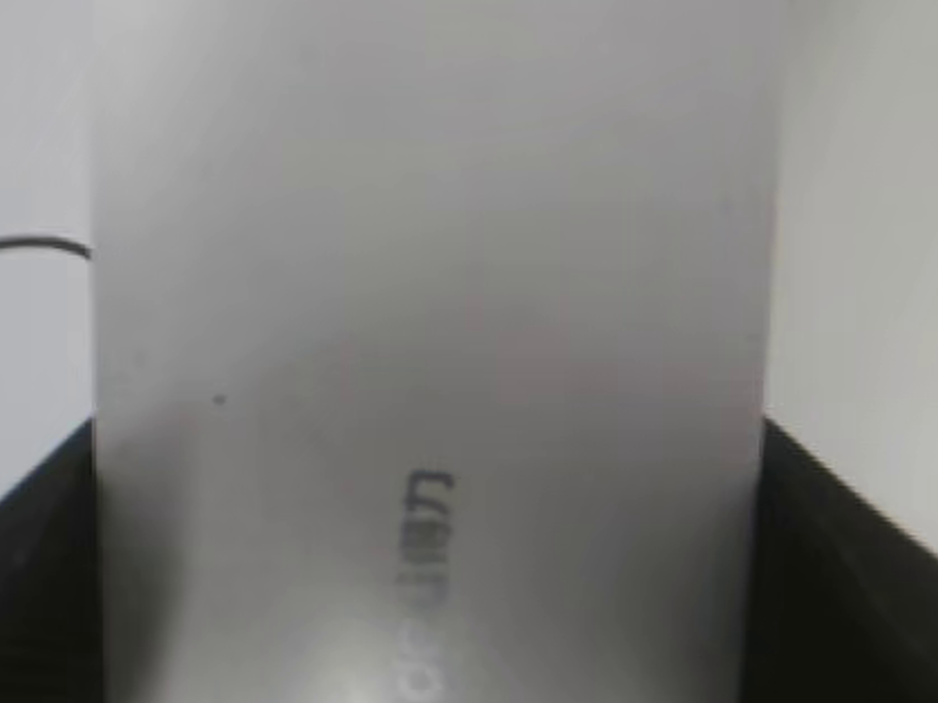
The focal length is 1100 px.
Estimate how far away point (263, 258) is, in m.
0.094
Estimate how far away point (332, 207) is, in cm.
9.4
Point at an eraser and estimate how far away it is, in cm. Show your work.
Location: (428, 274)
Endpoints: (97, 335), (766, 335)
Apparent size = 766 - 97 = 669 px
Actual size ≈ 5.9 cm
Distance from the camera = focal length * actual size / apparent size = 1100 * 5.9 / 669 = 9.7 cm
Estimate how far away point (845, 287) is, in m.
0.254
